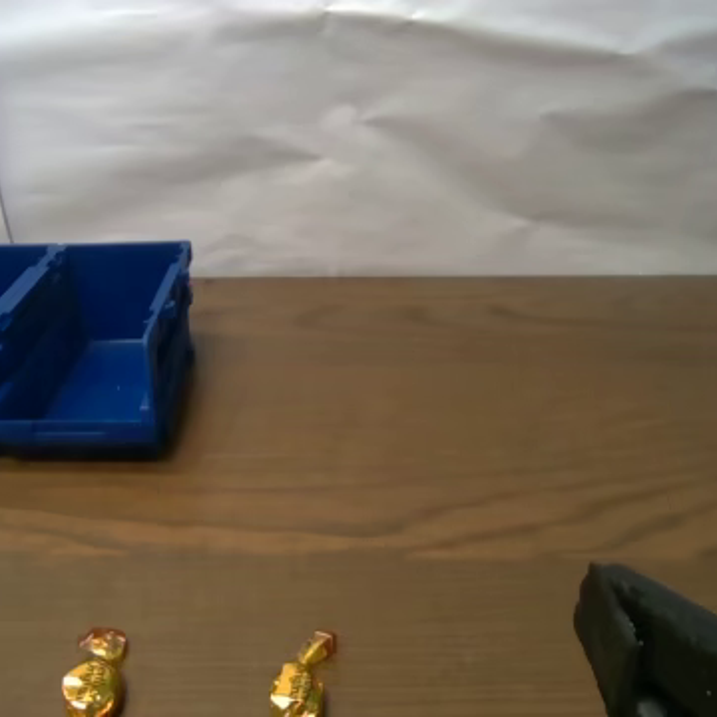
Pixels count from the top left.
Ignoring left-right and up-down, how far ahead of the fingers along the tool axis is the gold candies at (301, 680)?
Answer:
Approx. 94mm.
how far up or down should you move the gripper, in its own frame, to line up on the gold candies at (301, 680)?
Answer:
157mm down.
